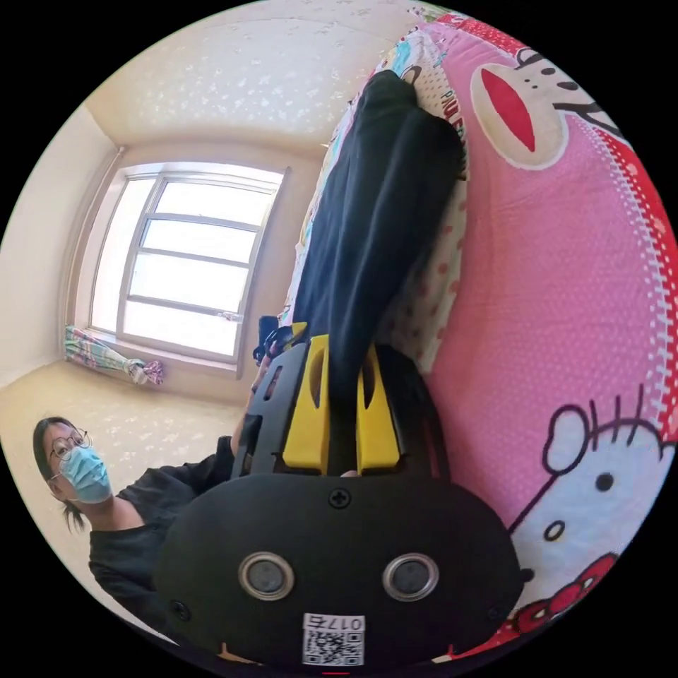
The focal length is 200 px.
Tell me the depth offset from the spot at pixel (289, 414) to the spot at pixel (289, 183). The depth of the spot at pixel (289, 183) minus the depth of the spot at pixel (289, 414) comes out to 1.26 metres.
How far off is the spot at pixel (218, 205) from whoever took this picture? The distance between the lens and the spot at pixel (218, 205) is 1.37 metres.
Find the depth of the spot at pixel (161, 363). Measured from the camera, the spot at pixel (161, 363) is 1.31 metres away.
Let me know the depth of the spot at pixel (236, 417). Seen from the camera, the spot at pixel (236, 417) lies at a depth of 1.53 metres.
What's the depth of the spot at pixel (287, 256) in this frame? The depth at the spot at pixel (287, 256) is 1.51 metres.
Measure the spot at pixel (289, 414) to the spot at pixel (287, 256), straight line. A string stretched from the spot at pixel (289, 414) to the spot at pixel (287, 256) would measure 1.67 metres.
